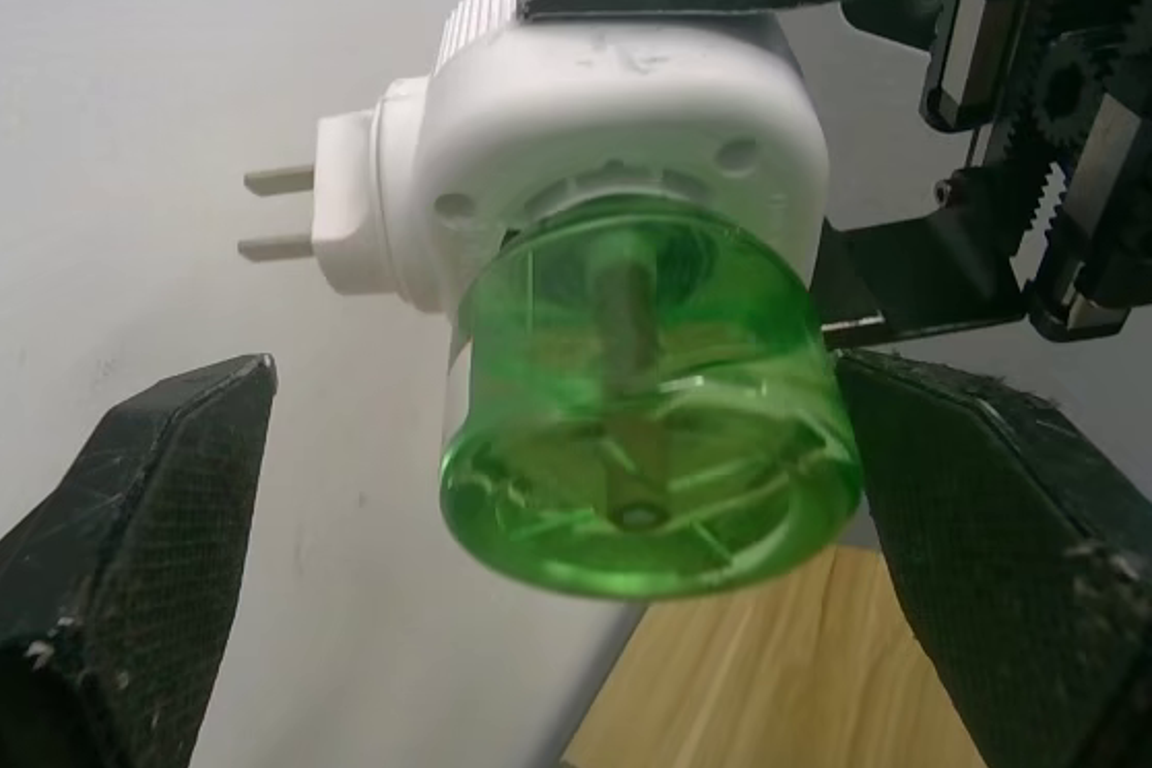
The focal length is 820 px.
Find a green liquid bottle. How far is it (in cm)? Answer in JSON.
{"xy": [647, 416], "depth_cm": 8.2}
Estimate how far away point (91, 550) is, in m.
0.061
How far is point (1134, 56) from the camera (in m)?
0.100
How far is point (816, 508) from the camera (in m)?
0.088
